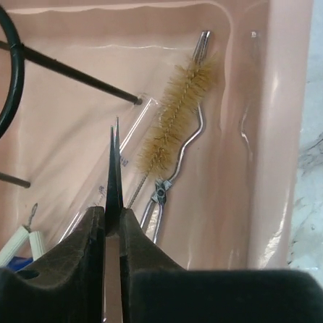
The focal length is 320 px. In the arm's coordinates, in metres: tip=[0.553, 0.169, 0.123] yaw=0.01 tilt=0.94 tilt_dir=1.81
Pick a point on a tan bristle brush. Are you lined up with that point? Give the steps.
Tan bristle brush: pixel (176, 116)
Where the gripper would land if lowered vertically: (155, 204)
Error right in the picture ≈ 0.019 m
Error up in the picture ≈ 0.063 m
Picture right, in the arm's axes = (cos(yaw), sin(yaw)) = (cos(0.01), sin(0.01)) = (1.000, 0.010)
Picture up, in the arm's axes = (-sin(yaw), cos(yaw)) = (-0.010, 1.000)
Move = error right × picture right + error up × picture up = 0.019 × (1.000, 0.010) + 0.063 × (-0.010, 1.000) = (0.018, 0.063) m
Target = tip + move = (0.553, 0.169) + (0.018, 0.063) = (0.571, 0.232) m
Distance to move = √(0.018² + 0.063²) = 0.066 m
Lined up (within 0.02 m)? 0.066 ≥ 0.02, so no
